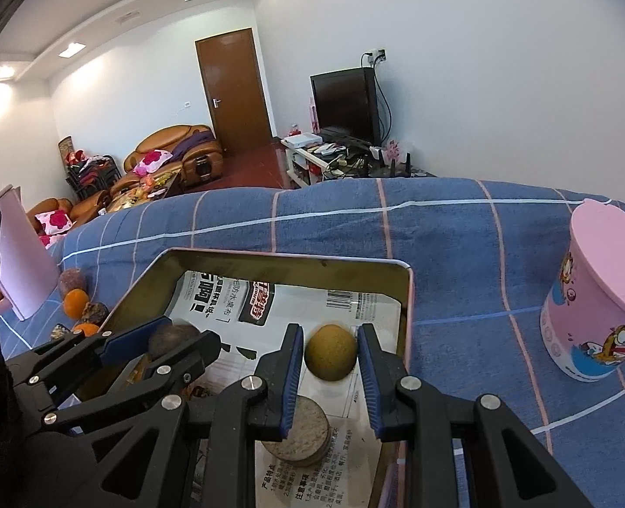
Which is farther out, the yellow-brown round fruit located at (329, 352) or the point at (116, 241)?
Options: the yellow-brown round fruit located at (329, 352) | the point at (116, 241)
Answer: the point at (116, 241)
If you measured from the camera, would the pale round slice located at (296, 435) or the point at (435, 84) be closer?
Options: the point at (435, 84) | the pale round slice located at (296, 435)
Answer: the pale round slice located at (296, 435)
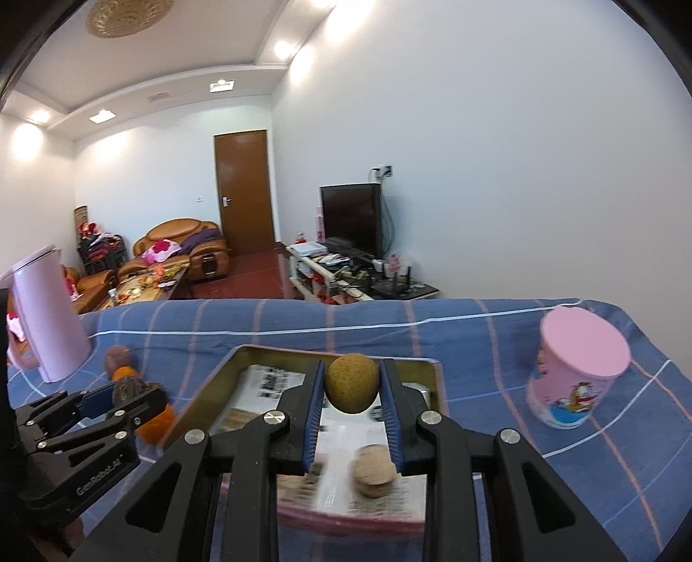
Which is farther out, the yellow-green fruit located at (351, 382) or the point at (264, 208)?
Options: the point at (264, 208) | the yellow-green fruit located at (351, 382)
Answer: the point at (264, 208)
If you measured from the camera, would the point at (419, 135) or the point at (238, 280) be closer?
Options: the point at (238, 280) | the point at (419, 135)
Answer: the point at (419, 135)
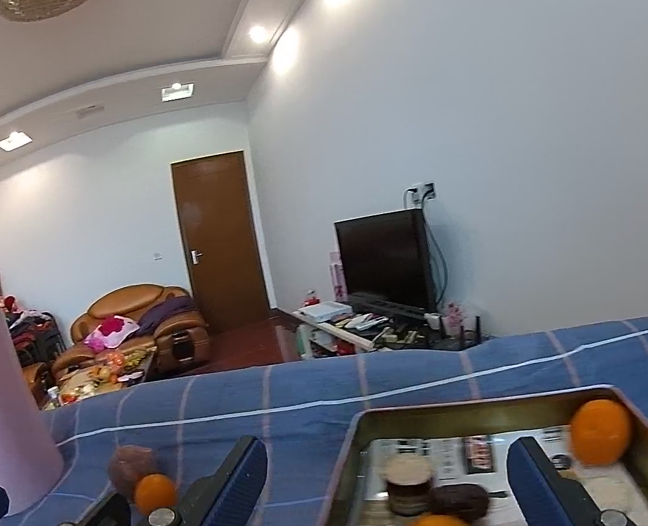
Which is farther out, the point at (236, 48) or the point at (400, 29)?
Options: the point at (236, 48) | the point at (400, 29)
Answer: the point at (236, 48)
If you measured from the camera, would the point at (219, 238) or the point at (347, 273) be closer?
Options: the point at (347, 273) | the point at (219, 238)
Answer: the point at (347, 273)
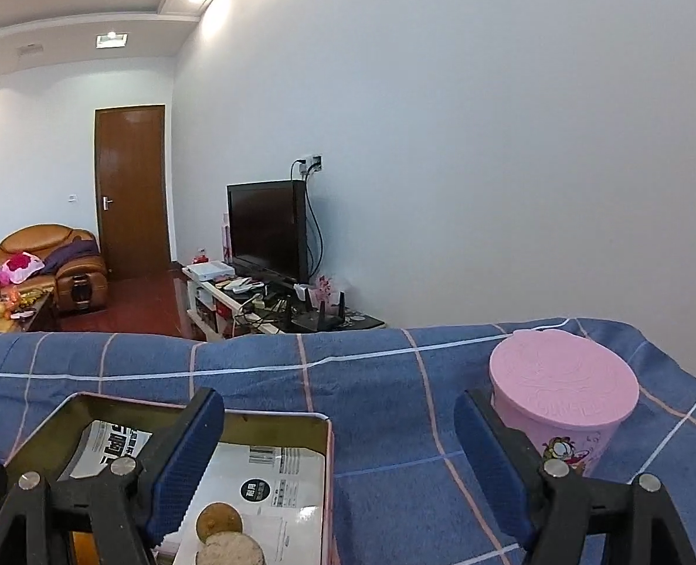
Which is farther out, the point at (336, 152) or the pink lidded tub located at (562, 385)?
Options: the pink lidded tub located at (562, 385) | the point at (336, 152)
Answer: the point at (336, 152)
If you measured from the camera, would the point at (372, 304) or the point at (221, 120) be closer?
Options: the point at (372, 304) | the point at (221, 120)
Answer: the point at (372, 304)
